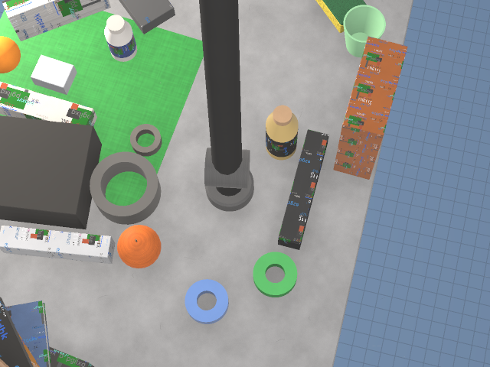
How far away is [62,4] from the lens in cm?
162.9

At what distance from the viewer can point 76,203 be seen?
1491 millimetres

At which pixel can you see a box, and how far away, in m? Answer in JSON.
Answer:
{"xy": [57, 244], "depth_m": 1.516}

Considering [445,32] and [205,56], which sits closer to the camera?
[205,56]

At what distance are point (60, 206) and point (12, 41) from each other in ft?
1.10

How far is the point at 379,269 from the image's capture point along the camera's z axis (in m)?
2.41

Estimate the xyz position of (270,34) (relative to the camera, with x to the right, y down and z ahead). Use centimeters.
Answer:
(4.6, -26.6, 167.6)

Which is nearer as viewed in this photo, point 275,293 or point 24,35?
point 275,293

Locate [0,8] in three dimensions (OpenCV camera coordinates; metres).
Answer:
(-0.692, -0.497, 2.674)

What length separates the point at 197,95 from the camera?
1641 mm

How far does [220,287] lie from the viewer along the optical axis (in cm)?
151.4

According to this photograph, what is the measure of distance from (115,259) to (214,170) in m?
0.24

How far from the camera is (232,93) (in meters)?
1.27

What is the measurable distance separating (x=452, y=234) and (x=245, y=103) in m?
1.00

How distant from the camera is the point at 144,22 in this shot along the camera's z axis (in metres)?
1.66

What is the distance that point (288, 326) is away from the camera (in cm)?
151.0

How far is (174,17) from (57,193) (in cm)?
40.7

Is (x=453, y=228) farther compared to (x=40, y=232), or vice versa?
(x=453, y=228)
